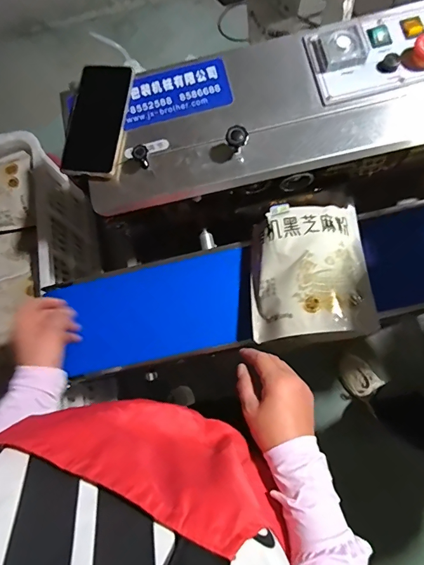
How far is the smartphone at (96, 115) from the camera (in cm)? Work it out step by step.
Opposite edges: (105, 65), (89, 177)
Physical size parallel to the image plane ~ 15.0 cm
Apparent size = sqrt((105 - 89)**2 + (177 - 65)**2) = 113 px
Focal length ~ 400 px
Distance = focal length * physical size / apparent size = 400 * 15.0 / 113 = 53.1 cm
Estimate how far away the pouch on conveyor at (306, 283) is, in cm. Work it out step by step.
Opposite edges: (314, 206), (314, 343)
Physical size parallel to the image plane ~ 18.1 cm
Apparent size = 343 - 206 = 137 px
Distance = focal length * physical size / apparent size = 400 * 18.1 / 137 = 52.8 cm
